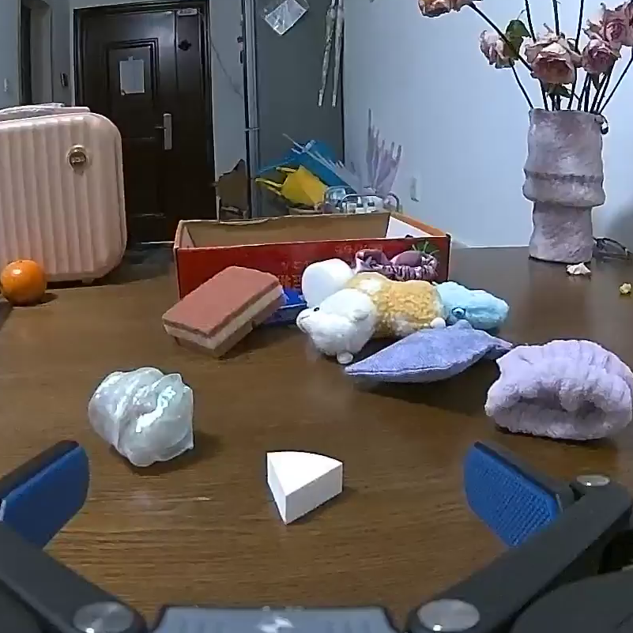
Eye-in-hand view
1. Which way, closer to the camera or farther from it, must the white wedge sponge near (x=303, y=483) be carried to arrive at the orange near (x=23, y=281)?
farther
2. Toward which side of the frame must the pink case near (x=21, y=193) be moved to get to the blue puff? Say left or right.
right
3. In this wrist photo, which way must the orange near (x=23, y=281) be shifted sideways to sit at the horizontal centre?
right
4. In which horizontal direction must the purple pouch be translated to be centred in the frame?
left
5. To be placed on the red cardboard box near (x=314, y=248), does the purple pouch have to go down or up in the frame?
up
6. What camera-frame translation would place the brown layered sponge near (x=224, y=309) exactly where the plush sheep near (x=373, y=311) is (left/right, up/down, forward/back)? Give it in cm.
13.3 cm right, 0.2 cm down, 1.4 cm back
